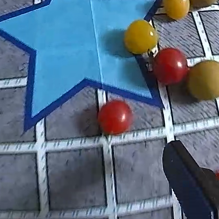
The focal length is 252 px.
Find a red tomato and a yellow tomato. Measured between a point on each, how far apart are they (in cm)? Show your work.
Red tomato: pixel (114, 117), depth ≈ 13.5 cm
Yellow tomato: pixel (141, 36), depth ≈ 15.0 cm
Difference in the image plane ≈ 5.0 cm
Depth difference = 15.0 - 13.5 = 1.5 cm
Distance = sqrt(difference in the image plane^2 + depth difference^2) = sqrt(5.0^2 + 1.5^2) = 5.2 cm
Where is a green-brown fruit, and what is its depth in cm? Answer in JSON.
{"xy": [207, 79], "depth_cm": 13.2}
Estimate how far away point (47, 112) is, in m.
0.154
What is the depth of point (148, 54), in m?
0.150
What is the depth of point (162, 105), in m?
0.149
